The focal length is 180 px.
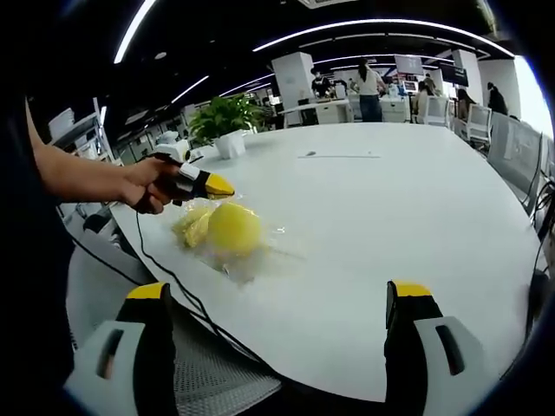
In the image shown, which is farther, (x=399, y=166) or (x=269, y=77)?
(x=269, y=77)

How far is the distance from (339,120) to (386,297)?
10.768 ft

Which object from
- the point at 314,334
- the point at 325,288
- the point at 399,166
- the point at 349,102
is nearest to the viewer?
the point at 314,334

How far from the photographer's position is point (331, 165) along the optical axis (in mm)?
519

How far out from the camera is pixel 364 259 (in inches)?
9.03

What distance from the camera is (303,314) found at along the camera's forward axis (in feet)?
0.622

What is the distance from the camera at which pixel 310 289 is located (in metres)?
0.217

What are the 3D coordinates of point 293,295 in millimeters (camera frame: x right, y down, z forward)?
(19, 117, 216)

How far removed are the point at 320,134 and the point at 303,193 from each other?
57.0cm

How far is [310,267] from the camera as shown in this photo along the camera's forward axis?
24.7 cm

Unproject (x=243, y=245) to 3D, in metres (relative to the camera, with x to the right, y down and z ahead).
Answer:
(-0.055, 0.063, 0.273)

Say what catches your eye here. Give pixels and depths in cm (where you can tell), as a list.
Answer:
- potted plant (224, 116): 76.2 cm
- white table (372, 225): 27.7 cm
- black cable (165, 269)

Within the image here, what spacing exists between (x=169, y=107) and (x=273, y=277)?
7.156 metres

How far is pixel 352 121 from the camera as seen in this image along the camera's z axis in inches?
112.83

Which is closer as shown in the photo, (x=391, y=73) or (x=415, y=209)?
(x=415, y=209)

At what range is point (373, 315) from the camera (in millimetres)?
159

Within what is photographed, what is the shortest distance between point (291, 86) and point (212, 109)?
5.327 m

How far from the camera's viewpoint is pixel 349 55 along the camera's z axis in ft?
14.396
